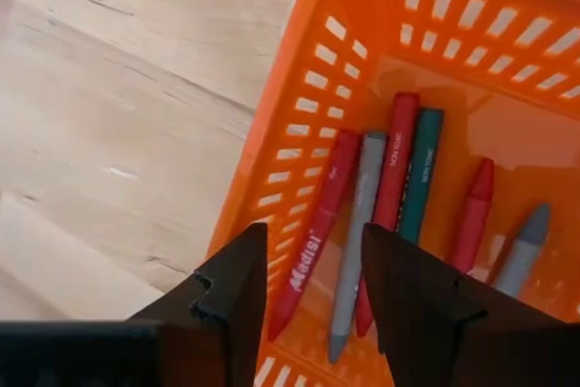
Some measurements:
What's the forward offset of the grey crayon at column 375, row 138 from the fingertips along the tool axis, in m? 0.034 meters from the fingertips.
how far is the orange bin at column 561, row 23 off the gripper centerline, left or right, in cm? 4.7 centimeters to the right, approximately.
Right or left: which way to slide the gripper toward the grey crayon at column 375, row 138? right
